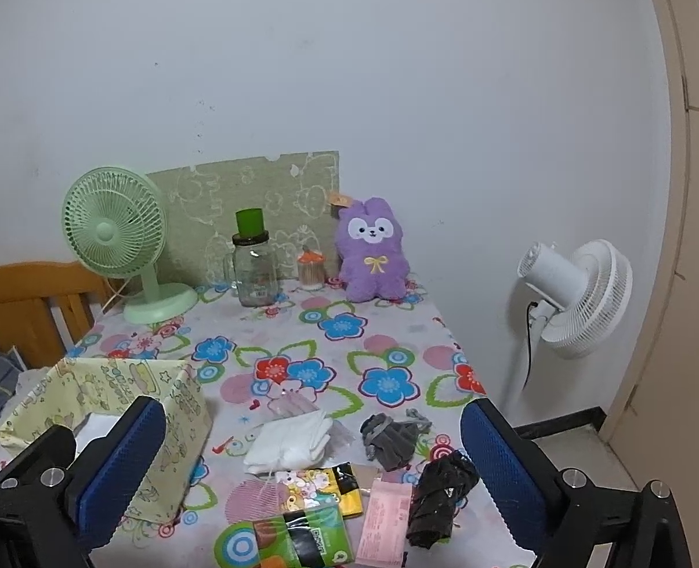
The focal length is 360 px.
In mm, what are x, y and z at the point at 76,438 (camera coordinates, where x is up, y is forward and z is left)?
(-199, 330, 349)

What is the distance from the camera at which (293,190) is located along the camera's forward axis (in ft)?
2.49

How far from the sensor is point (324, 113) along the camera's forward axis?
2.296ft

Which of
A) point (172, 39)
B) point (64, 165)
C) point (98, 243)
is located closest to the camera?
point (98, 243)

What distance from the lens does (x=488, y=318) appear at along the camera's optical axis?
92.3 cm

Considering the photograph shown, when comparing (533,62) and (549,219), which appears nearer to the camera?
(533,62)

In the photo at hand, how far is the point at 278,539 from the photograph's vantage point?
0.23 m

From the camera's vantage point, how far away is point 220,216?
2.501 ft

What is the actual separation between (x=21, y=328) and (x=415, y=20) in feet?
4.54

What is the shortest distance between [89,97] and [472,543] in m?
1.06

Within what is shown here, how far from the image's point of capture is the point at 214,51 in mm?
615

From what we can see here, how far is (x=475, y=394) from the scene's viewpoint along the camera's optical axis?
436mm

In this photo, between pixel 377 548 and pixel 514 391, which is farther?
pixel 514 391

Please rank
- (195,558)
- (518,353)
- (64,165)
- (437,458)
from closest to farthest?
(195,558)
(437,458)
(64,165)
(518,353)

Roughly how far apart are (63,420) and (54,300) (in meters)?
0.68

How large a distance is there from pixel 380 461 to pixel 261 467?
122 millimetres

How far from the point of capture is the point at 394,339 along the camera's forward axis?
57.3cm

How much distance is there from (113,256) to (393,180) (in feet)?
1.95

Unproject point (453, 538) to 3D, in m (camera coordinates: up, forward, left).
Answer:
(-0.223, 0.251, -0.100)

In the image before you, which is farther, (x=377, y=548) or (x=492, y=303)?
(x=492, y=303)

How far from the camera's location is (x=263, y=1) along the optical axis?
58.0 cm

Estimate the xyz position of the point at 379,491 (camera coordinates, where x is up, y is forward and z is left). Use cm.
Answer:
(-19.6, 29.9, -3.3)

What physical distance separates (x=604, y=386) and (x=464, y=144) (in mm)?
1087
